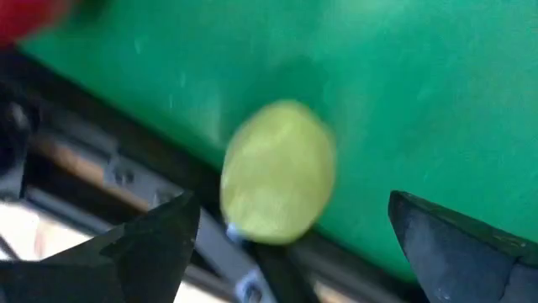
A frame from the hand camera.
jaw tip to the yellow-green lime at [277, 172] distance	1.9 centimetres.
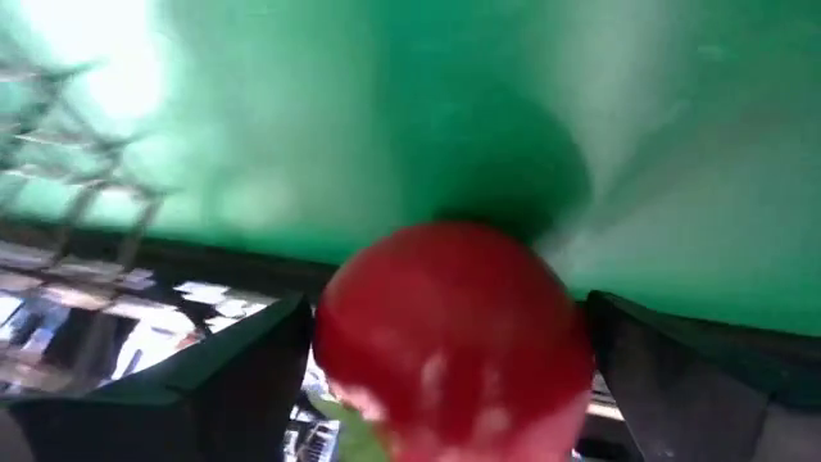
jaw tip to the tomato at [448, 340] distance	2.6 centimetres.
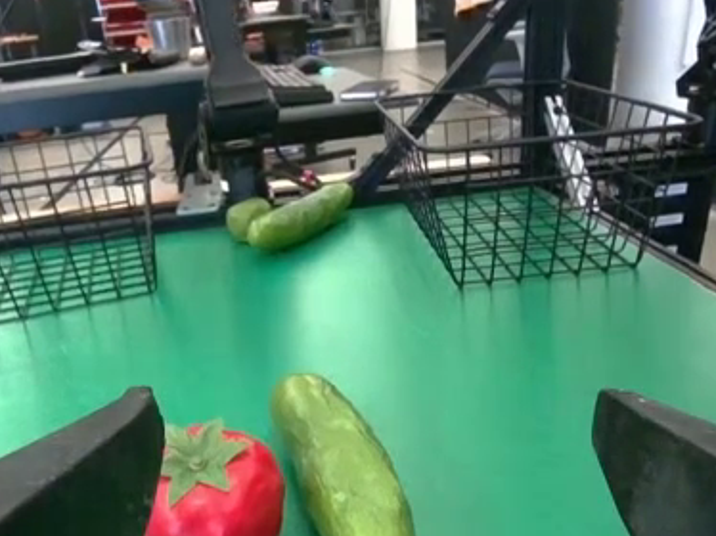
jaw tip to the central tomato at [211, 508] distance	16.6 centimetres.
